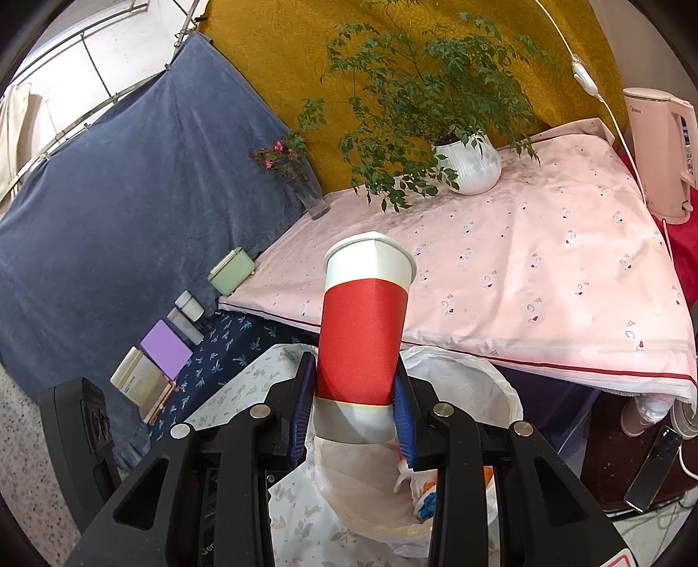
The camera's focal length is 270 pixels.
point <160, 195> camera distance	35 inches
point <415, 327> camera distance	14 inches
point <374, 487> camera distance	13 inches
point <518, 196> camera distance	18 inches
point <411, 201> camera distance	28 inches
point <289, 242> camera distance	43 inches
